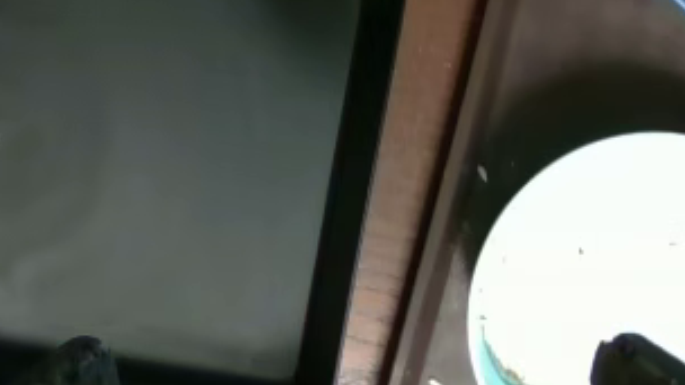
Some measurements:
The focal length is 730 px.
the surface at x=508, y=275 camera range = 27.7 cm
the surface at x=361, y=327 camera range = 29.1 cm
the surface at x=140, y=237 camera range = 27.7 cm
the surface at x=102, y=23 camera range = 26.4 cm
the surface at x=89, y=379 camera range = 8.9 cm
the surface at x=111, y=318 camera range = 28.1 cm
